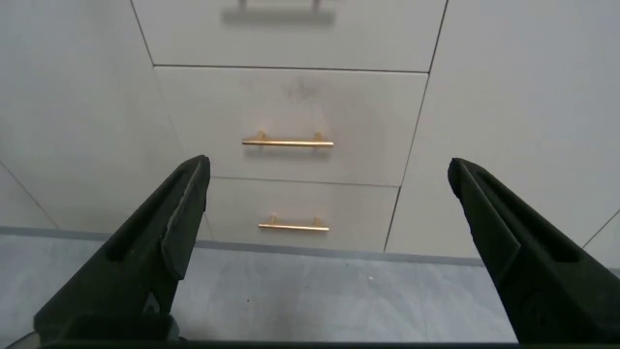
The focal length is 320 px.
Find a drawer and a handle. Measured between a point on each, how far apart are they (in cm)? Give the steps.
Drawer: pixel (360, 34), depth ~ 40.8 cm
Handle: pixel (265, 226), depth ~ 69.3 cm
Difference in the image plane ~ 33.6 cm
Depth difference = 69.3 - 40.8 = 28.5 cm
Total distance = sqrt(difference in the image plane**2 + depth difference**2) = sqrt(33.6**2 + 28.5**2) = 44.1 cm
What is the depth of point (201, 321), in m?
0.69
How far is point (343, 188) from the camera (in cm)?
60.8
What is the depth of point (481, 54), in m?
0.42
